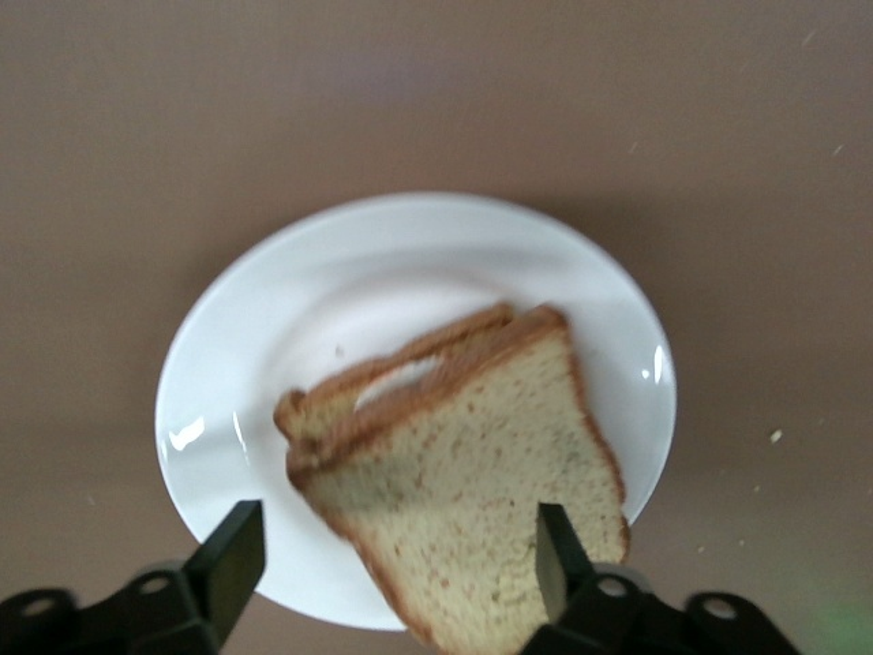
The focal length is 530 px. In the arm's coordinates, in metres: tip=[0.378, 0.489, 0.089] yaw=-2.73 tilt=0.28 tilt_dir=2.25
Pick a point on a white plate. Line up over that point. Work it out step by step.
White plate: pixel (396, 261)
Spot straight below the gripper: (401, 443)
Offset right in the image: about 0.001 m
Offset up in the image: about 0.063 m
Image right, in the arm's axes = (cos(yaw), sin(yaw)) = (cos(-2.73), sin(-2.73)) = (-0.916, -0.400)
Image up, in the arm's axes = (-sin(yaw), cos(yaw)) = (0.400, -0.916)
Move = offset right * image right + offset up * image up = 0.001 * (-0.916, -0.400) + 0.063 * (0.400, -0.916) = (0.024, -0.058) m
New position = tip + move = (0.378, 0.489) + (0.024, -0.058) = (0.402, 0.431) m
Distance to move = sqrt(0.024^2 + (-0.058)^2) = 0.063 m
Already lined up (within 0.02 m)? 0.063 >= 0.02, so no
